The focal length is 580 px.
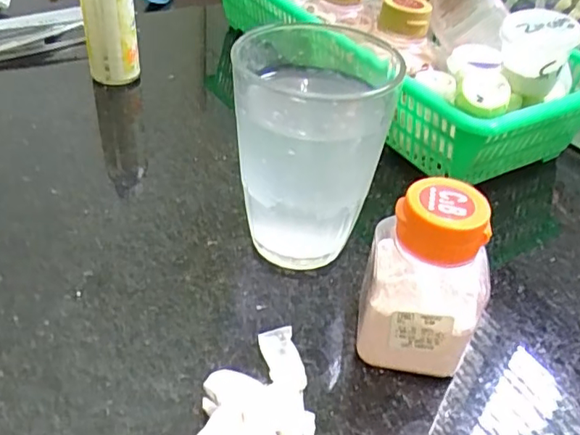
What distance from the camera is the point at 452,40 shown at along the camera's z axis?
34.2 centimetres

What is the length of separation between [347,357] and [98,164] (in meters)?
0.18

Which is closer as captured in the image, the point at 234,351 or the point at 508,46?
the point at 234,351

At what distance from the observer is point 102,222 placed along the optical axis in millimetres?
281

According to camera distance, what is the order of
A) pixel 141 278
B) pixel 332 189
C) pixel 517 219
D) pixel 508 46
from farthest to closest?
pixel 517 219 → pixel 508 46 → pixel 141 278 → pixel 332 189

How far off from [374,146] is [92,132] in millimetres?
190

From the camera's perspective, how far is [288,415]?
8.11 inches

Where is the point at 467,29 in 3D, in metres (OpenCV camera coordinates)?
(0.103, -0.109, 0.336)

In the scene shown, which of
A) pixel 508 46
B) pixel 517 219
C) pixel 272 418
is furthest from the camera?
pixel 517 219

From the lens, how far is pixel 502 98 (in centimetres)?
27.7

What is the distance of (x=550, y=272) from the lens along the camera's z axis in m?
0.28

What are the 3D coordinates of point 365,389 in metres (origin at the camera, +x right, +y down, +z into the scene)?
(0.029, 0.066, 0.221)

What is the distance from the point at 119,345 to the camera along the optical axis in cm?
22.6

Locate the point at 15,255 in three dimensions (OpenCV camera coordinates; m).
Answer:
(-0.124, 0.017, 0.261)

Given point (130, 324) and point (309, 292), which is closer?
point (130, 324)

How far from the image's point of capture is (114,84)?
0.39m

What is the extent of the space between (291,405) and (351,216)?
8.4 centimetres

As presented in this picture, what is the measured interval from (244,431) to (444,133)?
0.18 metres

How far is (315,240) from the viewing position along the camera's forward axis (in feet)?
0.83

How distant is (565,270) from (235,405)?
177 mm

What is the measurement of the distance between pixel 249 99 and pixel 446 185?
0.262 ft

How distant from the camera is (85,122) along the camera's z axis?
35.1 cm
